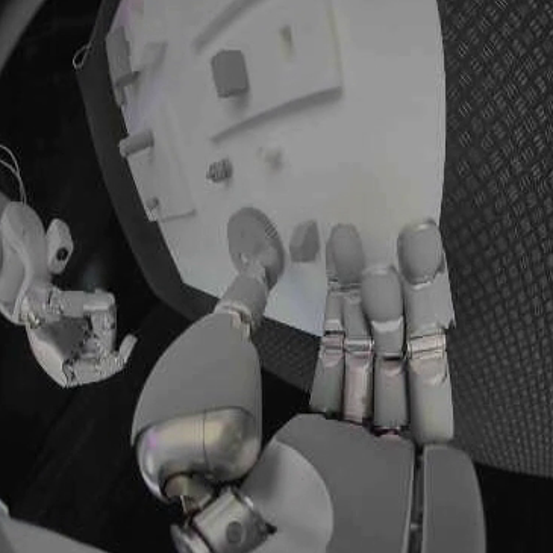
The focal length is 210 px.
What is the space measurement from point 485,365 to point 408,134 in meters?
0.162

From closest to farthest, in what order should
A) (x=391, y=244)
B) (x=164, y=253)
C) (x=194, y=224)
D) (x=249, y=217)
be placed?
1. (x=391, y=244)
2. (x=249, y=217)
3. (x=194, y=224)
4. (x=164, y=253)

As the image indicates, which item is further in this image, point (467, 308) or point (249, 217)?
point (249, 217)

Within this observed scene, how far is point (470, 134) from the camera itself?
6.8 cm

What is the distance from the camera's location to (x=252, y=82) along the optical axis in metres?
0.115

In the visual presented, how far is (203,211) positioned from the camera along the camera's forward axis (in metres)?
0.225

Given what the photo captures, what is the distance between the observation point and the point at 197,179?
0.657 ft

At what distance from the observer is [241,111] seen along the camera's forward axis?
0.427 ft

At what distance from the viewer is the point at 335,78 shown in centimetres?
8.6

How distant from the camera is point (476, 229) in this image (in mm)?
85

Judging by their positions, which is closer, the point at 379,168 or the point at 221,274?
the point at 379,168

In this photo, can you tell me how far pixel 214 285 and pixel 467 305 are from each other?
1.001ft

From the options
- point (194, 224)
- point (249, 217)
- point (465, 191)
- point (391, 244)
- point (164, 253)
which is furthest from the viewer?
point (164, 253)

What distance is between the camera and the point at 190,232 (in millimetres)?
270

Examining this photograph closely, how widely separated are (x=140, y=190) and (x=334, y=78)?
0.307 m

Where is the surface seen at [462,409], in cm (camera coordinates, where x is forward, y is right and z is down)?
(14.3, 19.5, 11.1)

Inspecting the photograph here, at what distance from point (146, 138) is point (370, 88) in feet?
0.709

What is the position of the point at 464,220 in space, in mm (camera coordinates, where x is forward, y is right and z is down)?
(88, 108, -29)

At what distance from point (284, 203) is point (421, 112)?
10.5 cm

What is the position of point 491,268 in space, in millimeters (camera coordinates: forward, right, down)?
(86, 133, -8)

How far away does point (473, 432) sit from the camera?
0.137 metres

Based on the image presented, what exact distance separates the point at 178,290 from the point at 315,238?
435 millimetres
